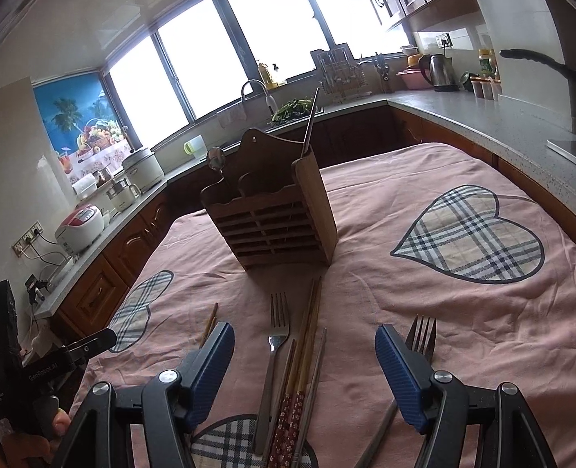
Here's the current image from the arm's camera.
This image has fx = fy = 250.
The fork at 274,348 or the spoon at 216,159: which one is nearer the camera?
fork
am i right that point 270,139 is further from camera than the kettle at 436,72
Reply YES or NO.
NO
Find the depth of the thin metal rod-like utensil at 310,121. I need it in centimeters. Number only.
28.1
Is point 317,231 further back in the scene than point 193,101? Reply YES or NO.
NO
Point 493,312 is how far from the camera (centimeters)? Number only.
16.3
what is distance between the thin metal rod-like utensil at 310,121 and point 182,127
I need it in centimeters. Number only.
220.1
Length of the straight line joining the fork at 274,348 and point 349,302 (centimeters)? Number only.
9.3
Guess how far point 349,302 is from the lens. I need it in centimeters. Number only.
25.5
